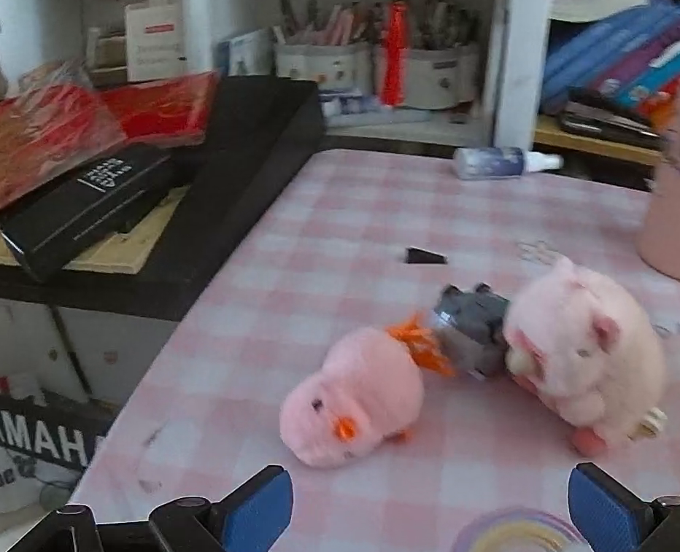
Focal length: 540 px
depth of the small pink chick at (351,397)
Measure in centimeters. 25.0 centimetres
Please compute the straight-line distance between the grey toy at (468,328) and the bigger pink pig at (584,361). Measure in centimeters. 7.5 centimetres
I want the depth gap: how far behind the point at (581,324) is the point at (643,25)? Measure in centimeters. 31.2 centimetres
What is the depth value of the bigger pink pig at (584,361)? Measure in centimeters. 22.4 centimetres
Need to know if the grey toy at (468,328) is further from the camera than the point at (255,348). no
